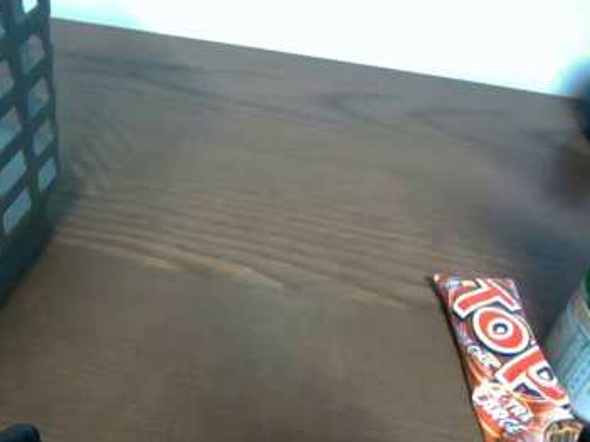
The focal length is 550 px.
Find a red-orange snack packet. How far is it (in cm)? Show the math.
Position in the image: (530, 427)
Opposite edges: (482, 428), (567, 400)
Size in pixels = √((567 − 482)² + (428 − 400)²) = 89 px
Real size ≈ 4.1 cm
Distance from the camera = focal length × real size ÷ size in pixels = 550 × 4.1 ÷ 89 = 25.3 cm
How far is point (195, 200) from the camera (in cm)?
37.5
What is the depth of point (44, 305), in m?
0.292
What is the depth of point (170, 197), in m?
0.373
